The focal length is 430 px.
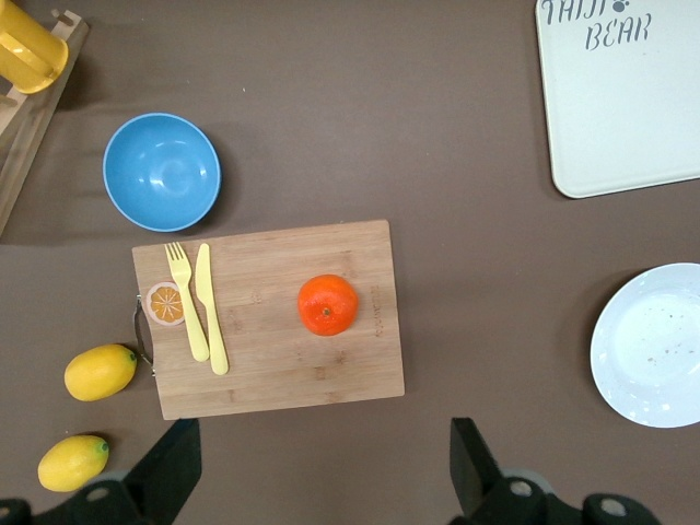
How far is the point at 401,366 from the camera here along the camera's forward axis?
563 mm

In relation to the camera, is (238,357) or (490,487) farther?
(238,357)

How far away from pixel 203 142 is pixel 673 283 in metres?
0.624

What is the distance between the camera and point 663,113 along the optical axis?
1.749 feet

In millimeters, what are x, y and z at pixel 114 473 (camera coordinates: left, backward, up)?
(334, -587, -288)

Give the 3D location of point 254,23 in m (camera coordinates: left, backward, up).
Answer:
(0.121, -0.514, 0.298)

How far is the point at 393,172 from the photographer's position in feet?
1.772

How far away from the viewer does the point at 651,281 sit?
0.549m

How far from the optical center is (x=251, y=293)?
0.546 metres

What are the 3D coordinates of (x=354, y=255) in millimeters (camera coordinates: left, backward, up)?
(-2, -540, 15)

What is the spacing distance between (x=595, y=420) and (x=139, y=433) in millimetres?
636

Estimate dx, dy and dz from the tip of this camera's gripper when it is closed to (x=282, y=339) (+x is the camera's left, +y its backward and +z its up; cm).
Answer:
(8.2, -39.0, -3.2)

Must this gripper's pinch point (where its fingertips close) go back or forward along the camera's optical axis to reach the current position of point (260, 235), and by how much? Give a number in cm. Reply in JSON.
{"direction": "forward", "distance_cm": 37.2}

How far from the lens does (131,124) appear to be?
0.486 m

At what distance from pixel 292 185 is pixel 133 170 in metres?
0.193

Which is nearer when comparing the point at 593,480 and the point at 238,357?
the point at 238,357

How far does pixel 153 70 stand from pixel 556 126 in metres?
0.508

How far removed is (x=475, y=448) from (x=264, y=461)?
0.537 meters

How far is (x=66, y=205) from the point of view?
1.768 ft

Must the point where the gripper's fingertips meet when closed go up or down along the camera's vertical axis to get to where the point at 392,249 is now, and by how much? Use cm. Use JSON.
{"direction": "up", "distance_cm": 8.5}

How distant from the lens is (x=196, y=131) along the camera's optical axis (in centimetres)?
48.8

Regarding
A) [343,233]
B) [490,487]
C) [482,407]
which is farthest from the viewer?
[482,407]

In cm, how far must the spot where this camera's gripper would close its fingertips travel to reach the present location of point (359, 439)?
45.8

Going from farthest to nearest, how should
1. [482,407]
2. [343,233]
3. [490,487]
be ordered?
1. [482,407]
2. [343,233]
3. [490,487]

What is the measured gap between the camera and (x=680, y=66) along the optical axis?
20.72 inches

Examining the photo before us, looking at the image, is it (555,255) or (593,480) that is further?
(593,480)

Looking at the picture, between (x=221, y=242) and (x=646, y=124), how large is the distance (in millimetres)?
562
